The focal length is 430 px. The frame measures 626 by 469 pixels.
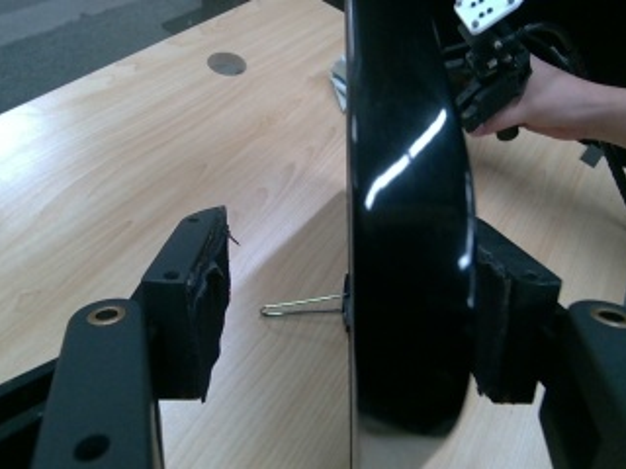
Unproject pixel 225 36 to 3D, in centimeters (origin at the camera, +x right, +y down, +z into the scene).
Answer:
(-11.9, -26.9, 56.6)

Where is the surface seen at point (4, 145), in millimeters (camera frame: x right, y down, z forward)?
(-293, -85, 382)

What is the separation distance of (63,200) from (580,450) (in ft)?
1.32

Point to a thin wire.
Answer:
(302, 307)

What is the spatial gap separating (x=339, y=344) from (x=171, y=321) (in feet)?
0.94

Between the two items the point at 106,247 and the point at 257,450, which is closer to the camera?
the point at 257,450

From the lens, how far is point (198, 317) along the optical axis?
0.258ft

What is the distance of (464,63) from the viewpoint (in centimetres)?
43.2

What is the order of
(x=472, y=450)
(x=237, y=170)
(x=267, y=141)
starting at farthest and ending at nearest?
(x=267, y=141), (x=237, y=170), (x=472, y=450)

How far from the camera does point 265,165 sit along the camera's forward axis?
0.44 metres

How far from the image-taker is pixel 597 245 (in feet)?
1.61

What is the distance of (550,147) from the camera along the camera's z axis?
58.0 centimetres

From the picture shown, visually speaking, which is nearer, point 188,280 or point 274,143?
point 188,280

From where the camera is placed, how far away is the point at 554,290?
0.08 metres

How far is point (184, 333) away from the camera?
0.07m

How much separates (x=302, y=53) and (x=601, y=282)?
0.45m

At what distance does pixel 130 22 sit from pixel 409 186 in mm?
1940

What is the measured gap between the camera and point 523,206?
1.640 feet
